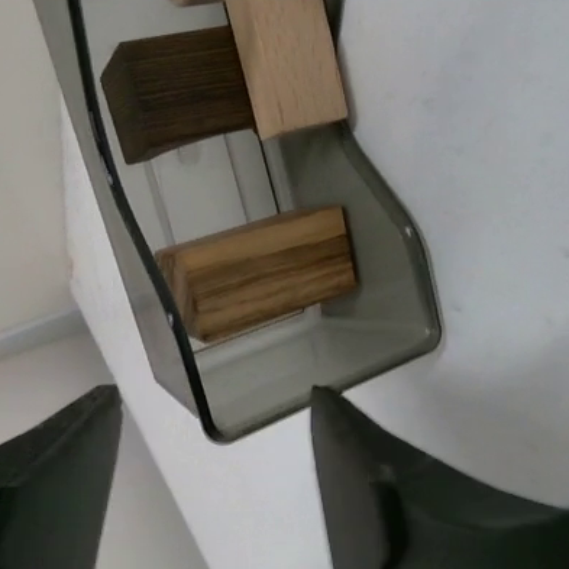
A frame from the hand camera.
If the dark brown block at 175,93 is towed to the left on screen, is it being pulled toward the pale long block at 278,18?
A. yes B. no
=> B
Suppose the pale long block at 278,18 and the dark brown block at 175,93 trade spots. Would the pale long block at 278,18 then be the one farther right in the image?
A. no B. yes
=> A
